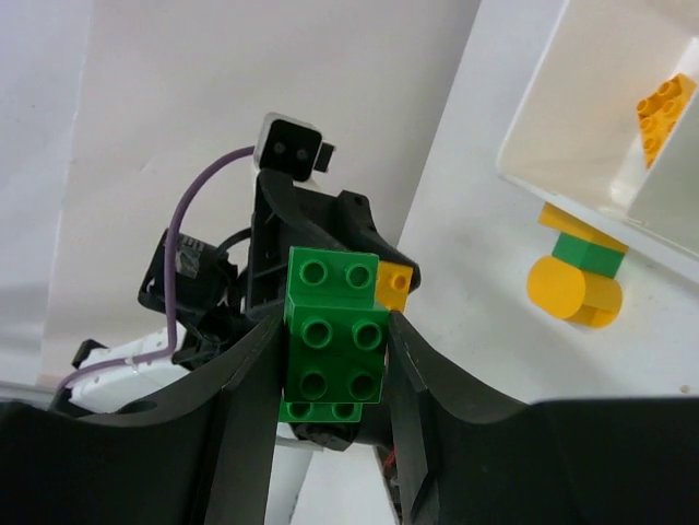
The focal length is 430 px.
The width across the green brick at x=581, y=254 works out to 1.8cm.
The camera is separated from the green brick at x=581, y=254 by 29.2cm.
